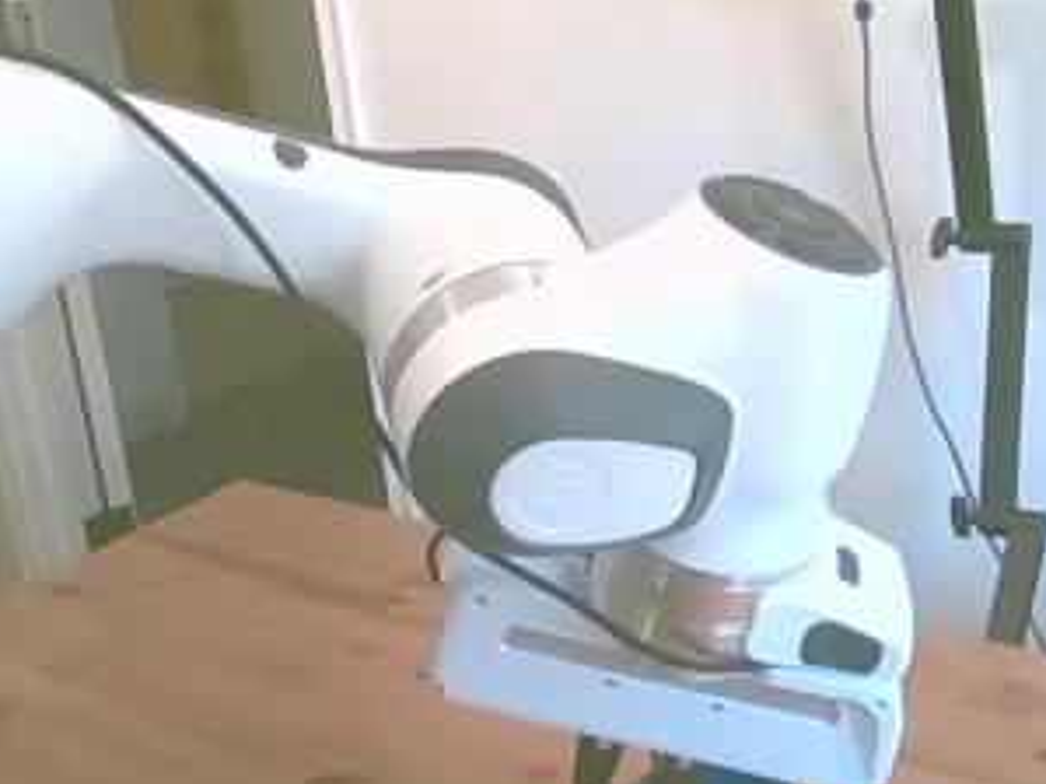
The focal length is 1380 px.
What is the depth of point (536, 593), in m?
0.560
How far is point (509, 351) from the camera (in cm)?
44.2
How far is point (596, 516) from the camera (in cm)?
45.9
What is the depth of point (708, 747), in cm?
58.0
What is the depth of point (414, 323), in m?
0.477
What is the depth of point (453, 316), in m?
0.463
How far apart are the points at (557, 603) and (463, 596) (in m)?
0.039
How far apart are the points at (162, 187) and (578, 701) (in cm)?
27.7
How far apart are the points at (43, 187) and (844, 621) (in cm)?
32.9
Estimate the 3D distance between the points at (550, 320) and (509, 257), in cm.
4.3
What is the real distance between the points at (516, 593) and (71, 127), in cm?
26.0
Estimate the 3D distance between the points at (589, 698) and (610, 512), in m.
0.155
